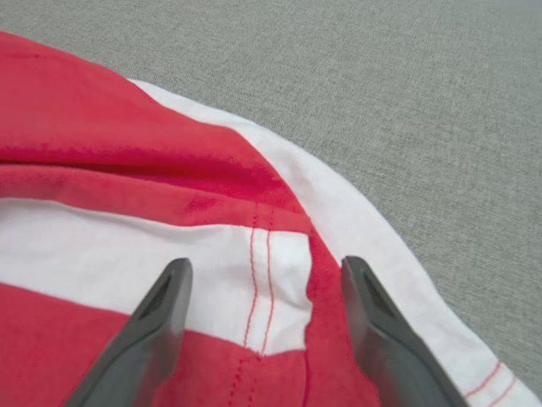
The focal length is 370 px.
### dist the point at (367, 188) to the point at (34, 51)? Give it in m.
0.162 m

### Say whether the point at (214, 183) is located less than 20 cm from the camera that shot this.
yes

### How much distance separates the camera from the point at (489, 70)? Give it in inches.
8.1 in

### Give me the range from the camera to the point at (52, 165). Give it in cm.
13.2 cm

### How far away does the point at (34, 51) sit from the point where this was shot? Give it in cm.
17.0 cm

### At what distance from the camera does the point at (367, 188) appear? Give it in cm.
14.9 cm

